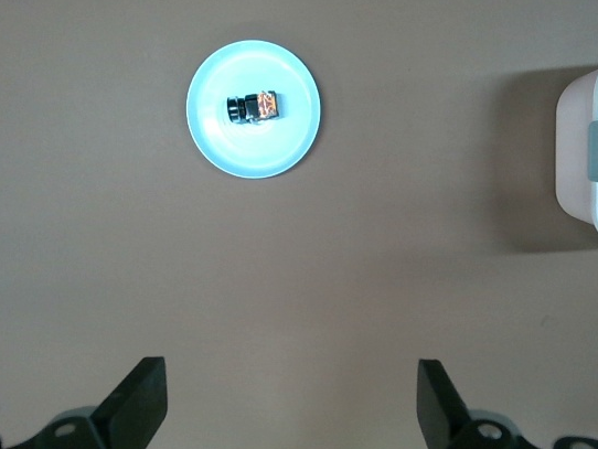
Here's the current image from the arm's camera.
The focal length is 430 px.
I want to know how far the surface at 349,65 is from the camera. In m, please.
roughly 0.588 meters
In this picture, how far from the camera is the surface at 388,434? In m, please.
roughly 0.675 meters
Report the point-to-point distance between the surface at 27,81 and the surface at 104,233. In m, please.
roughly 0.241 meters
